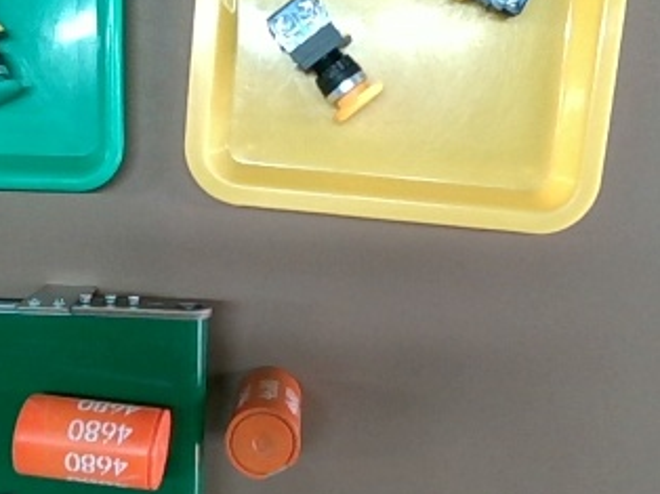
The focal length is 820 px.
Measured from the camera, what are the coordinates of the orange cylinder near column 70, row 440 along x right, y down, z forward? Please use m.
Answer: -0.144, 0.124, 0.467
